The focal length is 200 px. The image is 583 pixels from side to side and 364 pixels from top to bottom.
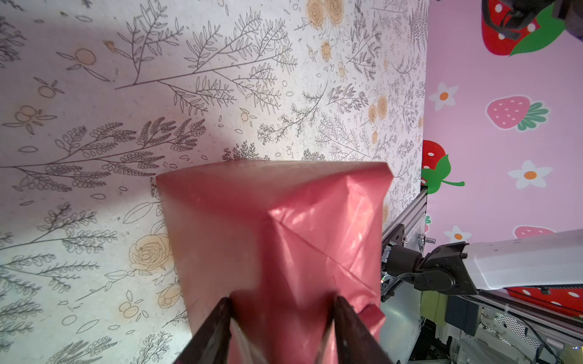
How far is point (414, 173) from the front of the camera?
54.4cm

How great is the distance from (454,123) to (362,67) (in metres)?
0.41

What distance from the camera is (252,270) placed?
0.225ft

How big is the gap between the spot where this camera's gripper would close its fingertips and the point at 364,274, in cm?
4.3

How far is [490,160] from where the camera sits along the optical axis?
512 millimetres

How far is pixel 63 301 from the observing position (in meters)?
0.13

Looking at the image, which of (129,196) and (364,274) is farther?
(129,196)

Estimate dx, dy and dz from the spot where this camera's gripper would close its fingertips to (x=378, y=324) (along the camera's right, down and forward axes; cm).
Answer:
(5.0, 1.2, 0.9)

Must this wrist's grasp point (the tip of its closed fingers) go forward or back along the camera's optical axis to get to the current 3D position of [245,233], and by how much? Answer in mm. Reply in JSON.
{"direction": "back", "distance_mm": 27}

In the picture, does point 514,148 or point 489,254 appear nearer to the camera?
point 489,254

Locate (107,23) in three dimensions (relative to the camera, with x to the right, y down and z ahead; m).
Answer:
(-0.106, -0.095, 0.123)

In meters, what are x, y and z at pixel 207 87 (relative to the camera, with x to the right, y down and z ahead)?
(-0.062, -0.079, 0.166)

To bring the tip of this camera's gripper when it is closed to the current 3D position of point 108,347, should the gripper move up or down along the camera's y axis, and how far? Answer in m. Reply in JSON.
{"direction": "down", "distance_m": 0.053}

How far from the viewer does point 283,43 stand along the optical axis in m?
0.21

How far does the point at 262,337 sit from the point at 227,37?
0.20 metres

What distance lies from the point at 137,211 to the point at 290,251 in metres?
0.13

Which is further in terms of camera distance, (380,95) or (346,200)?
(380,95)

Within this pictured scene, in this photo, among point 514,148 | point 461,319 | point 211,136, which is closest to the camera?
point 211,136

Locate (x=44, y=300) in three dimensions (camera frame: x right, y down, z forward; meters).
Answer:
(-0.142, 0.060, 0.120)

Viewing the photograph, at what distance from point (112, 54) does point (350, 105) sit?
275 millimetres

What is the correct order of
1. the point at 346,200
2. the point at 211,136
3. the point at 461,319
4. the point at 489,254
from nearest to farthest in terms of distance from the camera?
the point at 346,200
the point at 211,136
the point at 489,254
the point at 461,319

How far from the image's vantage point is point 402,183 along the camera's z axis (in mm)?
493

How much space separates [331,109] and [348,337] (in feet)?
0.85

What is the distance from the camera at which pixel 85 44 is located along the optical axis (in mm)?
119

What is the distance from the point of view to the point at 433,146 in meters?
0.59

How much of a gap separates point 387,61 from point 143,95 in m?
0.39

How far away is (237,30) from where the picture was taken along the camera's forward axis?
177 millimetres
